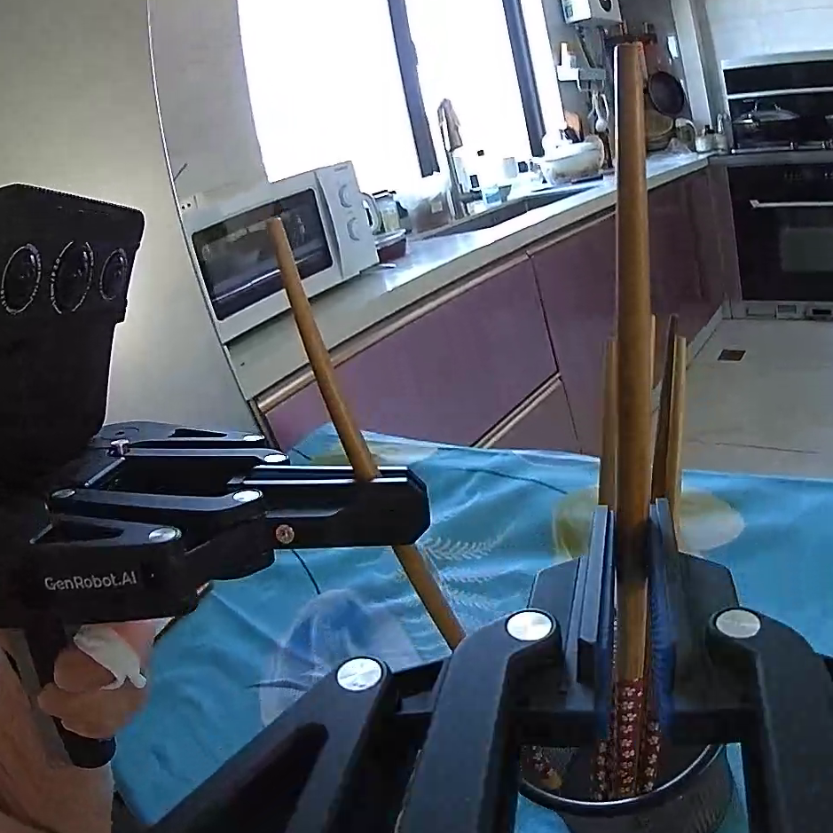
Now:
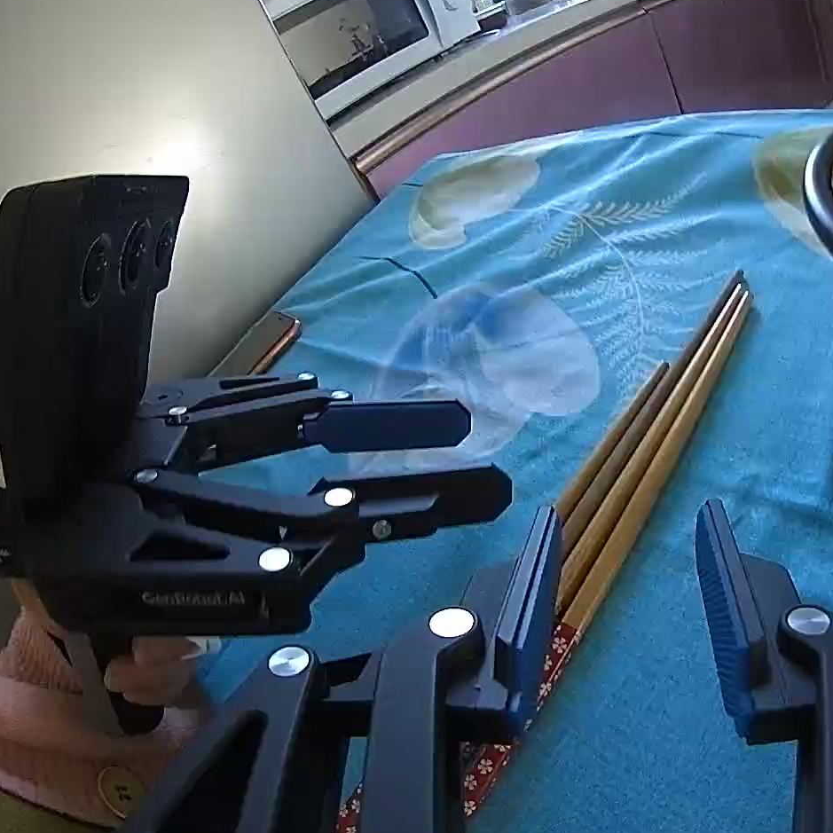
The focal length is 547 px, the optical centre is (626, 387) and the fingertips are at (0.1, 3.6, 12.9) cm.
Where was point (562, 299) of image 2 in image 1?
[406, 623]
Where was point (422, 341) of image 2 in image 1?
[310, 631]
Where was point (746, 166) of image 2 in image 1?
[548, 519]
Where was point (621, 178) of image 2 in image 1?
[457, 517]
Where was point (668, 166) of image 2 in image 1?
[492, 509]
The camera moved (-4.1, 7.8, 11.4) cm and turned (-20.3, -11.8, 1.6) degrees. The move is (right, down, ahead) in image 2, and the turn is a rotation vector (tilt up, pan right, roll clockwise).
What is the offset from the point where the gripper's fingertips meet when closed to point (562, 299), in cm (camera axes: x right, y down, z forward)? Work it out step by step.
Same point in image 1: (406, 623)
Lens distortion: too large to triangulate
Depth ~ 25.9 cm
Right of the camera = (x - centre x) * depth / focal length = (562 - 626) * 25.9 / 547 = -3.0 cm
Down from the camera = (y - centre y) * depth / focal length = (299 - 387) * 25.9 / 547 = -4.2 cm
Offset = (right, down, depth) - fingertips = (-3.0, -4.2, 25.9) - (0.1, 3.6, 12.9) = (-3.1, -7.8, 13.0) cm
Between the fingers? no
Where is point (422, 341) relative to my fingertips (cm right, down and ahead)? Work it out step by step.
Same point in image 1: (310, 631)
Lens distortion: too large to triangulate
Depth ~ 27.9 cm
Right of the camera ~ -11.0 cm
Down from the camera ~ -2.5 cm
Offset = (right, down, depth) - fingertips = (-11.0, -2.5, 27.9) - (0.1, 3.6, 12.9) = (-11.1, -6.1, 15.0) cm
Between the fingers? no
